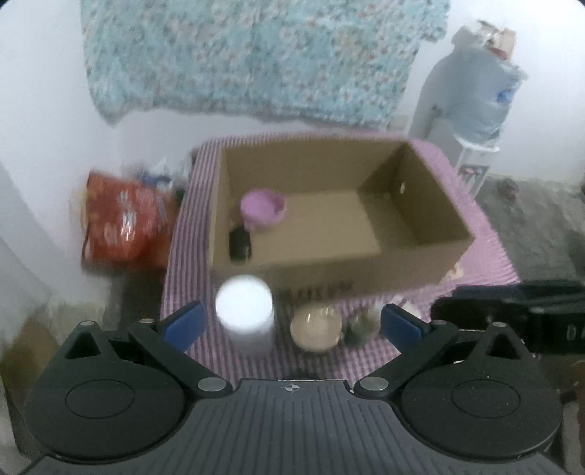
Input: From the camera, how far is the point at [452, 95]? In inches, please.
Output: It's about 35.4 inches away.
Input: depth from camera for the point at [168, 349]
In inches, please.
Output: Somewhere near 2.9 inches.
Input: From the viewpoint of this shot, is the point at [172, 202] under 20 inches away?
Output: no
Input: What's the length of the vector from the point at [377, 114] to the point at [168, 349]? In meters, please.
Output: They're about 1.143 meters apart.
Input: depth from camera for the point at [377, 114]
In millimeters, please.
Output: It's roughly 1002 millimeters from the lens.
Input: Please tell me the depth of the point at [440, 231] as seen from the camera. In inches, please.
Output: The point at [440, 231] sits about 13.1 inches away.
